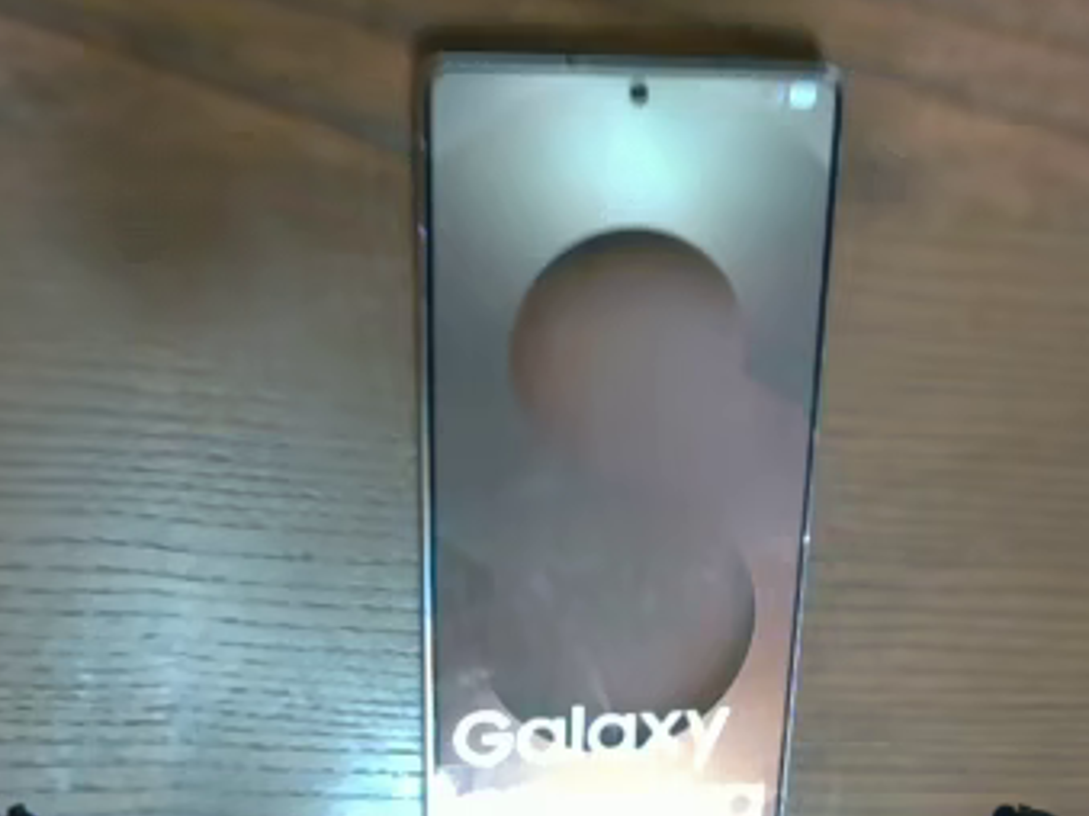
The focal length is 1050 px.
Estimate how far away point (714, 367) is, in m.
0.20
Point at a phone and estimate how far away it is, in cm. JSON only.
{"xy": [628, 175], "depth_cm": 18.9}
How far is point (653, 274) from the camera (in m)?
0.20
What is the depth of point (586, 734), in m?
0.22
